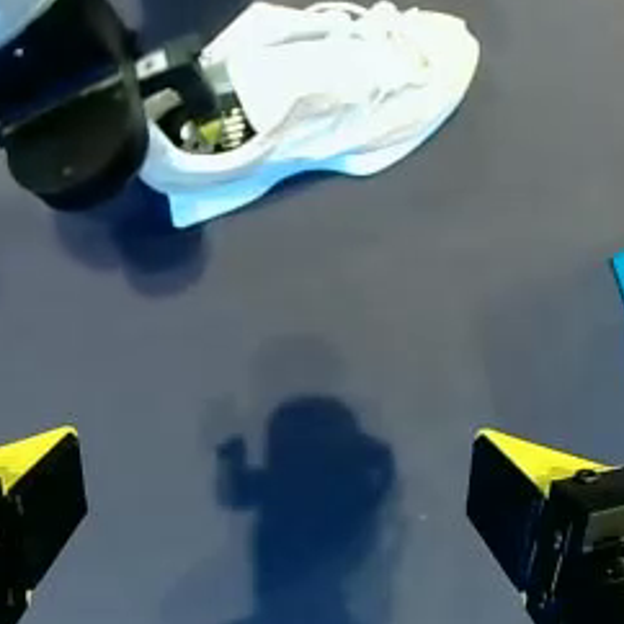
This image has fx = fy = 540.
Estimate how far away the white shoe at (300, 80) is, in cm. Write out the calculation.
True size ≈ 12.3 cm
Opposite edges: (280, 7), (325, 168)
Apparent size = √((325 − 280)² + (168 − 7)²) = 167 px
Distance = focal length × true size / apparent size = 540 × 12.3 / 167 = 39.8 cm
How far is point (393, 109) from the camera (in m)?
0.39
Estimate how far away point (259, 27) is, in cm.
36.0
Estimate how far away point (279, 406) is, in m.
0.39
